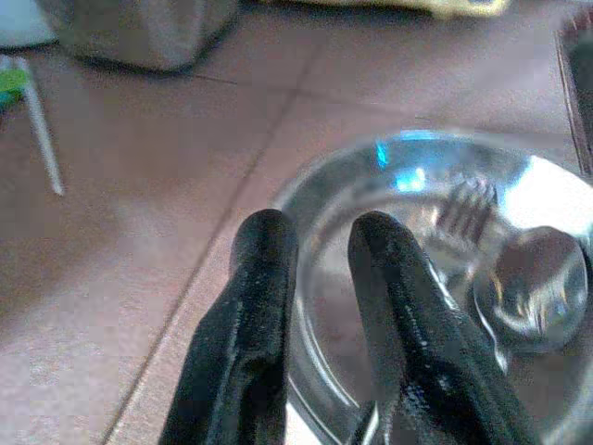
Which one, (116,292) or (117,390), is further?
(116,292)

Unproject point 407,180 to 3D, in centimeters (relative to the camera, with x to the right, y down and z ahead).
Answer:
(5.3, -2.0, 18.3)

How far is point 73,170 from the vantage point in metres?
0.23

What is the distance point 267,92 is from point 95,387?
0.21 metres

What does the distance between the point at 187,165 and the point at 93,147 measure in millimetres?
68

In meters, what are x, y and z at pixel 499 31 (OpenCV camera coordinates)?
(0.164, -0.156, 0.303)

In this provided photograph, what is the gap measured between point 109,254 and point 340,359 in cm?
13.0

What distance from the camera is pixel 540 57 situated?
0.924 feet

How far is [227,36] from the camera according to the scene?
309 mm

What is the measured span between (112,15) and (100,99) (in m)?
0.06

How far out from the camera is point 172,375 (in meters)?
0.16

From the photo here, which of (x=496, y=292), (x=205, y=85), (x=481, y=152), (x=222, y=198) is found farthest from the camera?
(x=205, y=85)

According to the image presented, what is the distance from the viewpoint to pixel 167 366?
16.0cm

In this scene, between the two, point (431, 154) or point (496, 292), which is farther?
point (431, 154)

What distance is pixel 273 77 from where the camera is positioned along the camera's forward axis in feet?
0.91

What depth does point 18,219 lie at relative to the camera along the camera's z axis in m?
0.21

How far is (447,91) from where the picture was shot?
0.855 feet
